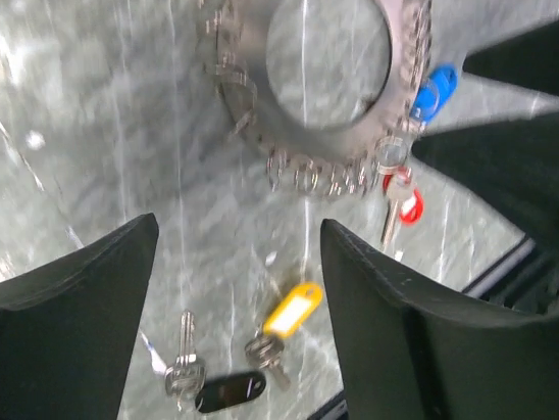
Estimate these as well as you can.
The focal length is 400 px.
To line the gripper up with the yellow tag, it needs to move 3.5cm to the right.
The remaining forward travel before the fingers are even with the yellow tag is 1.5cm.
